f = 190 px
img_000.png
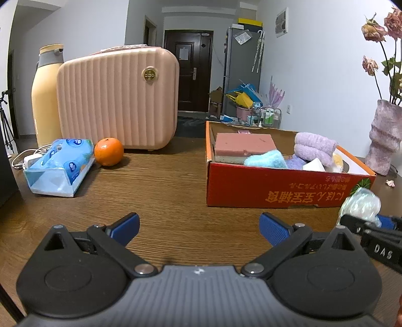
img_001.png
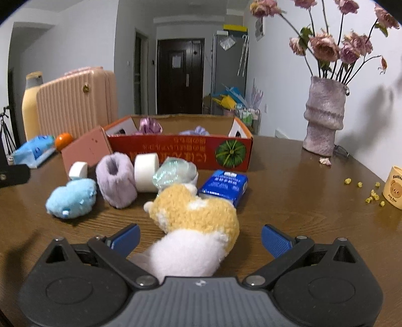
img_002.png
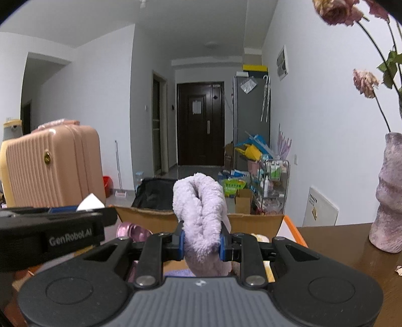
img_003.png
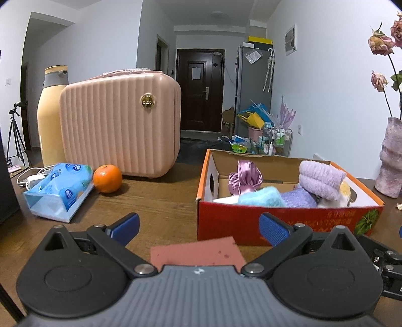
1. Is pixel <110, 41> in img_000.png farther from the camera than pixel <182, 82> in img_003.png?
nope
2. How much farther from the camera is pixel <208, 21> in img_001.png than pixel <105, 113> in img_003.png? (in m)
2.981
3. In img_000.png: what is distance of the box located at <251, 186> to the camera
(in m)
0.250
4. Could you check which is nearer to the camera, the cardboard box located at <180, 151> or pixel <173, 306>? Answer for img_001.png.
pixel <173, 306>
